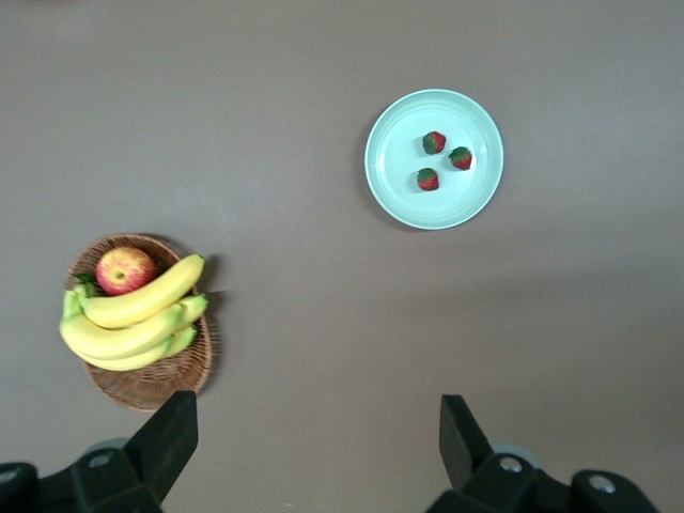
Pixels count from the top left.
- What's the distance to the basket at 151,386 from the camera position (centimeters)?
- 65.2 cm
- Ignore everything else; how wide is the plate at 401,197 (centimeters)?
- 20.0 cm
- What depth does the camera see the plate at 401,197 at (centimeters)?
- 61.8 cm
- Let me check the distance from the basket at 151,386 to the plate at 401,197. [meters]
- 0.490 m
